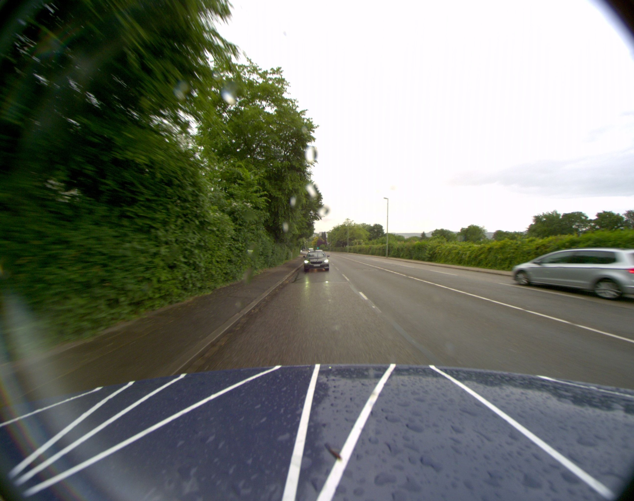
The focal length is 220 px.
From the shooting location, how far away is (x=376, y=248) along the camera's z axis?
50478 mm

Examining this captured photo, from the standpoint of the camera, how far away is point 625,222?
180 ft

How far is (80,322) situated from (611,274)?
12.6 m

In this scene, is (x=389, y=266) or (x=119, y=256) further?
(x=389, y=266)

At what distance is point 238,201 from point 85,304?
297 inches

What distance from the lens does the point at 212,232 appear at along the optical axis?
754 centimetres

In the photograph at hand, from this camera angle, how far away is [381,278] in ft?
41.1

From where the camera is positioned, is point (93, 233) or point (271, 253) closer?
point (93, 233)

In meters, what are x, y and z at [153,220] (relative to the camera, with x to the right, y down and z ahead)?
(-3.45, -0.69, 4.66)

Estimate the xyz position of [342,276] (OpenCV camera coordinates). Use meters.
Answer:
(1.52, 1.44, 13.90)

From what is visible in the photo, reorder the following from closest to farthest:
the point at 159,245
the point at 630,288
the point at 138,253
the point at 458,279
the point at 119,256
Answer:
the point at 119,256 < the point at 138,253 < the point at 159,245 < the point at 630,288 < the point at 458,279

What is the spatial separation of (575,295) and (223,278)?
13.0m

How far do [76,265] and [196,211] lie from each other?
2.89 meters

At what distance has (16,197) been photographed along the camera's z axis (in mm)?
2462

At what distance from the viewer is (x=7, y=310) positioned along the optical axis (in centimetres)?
272

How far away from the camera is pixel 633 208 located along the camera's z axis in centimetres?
5427

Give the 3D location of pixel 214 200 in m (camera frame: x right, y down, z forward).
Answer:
(-3.98, -2.01, 8.51)

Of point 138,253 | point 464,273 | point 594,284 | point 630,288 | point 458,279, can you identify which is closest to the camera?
point 138,253

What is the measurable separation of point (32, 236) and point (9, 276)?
0.52 metres

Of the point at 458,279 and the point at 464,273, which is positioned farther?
the point at 464,273

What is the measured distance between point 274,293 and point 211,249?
2.88 m

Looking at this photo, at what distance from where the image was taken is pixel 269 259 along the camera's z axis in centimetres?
1639

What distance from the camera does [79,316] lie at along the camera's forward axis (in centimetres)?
328
